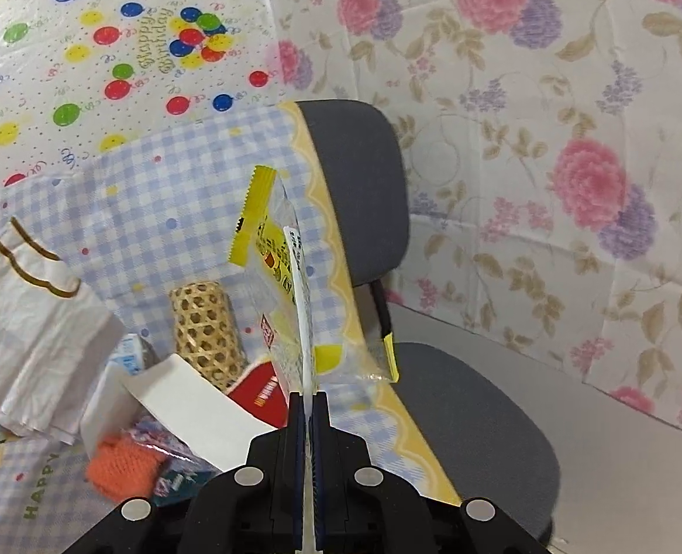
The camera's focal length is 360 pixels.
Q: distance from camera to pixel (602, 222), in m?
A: approx. 0.364 m
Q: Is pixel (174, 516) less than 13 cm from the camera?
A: yes
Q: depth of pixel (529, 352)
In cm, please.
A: approx. 50.6 cm
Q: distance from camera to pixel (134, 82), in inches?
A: approx. 21.2 in
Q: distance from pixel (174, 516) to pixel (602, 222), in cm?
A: approx. 49.3 cm
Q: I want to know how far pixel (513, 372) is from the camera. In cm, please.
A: approx. 53.9 cm
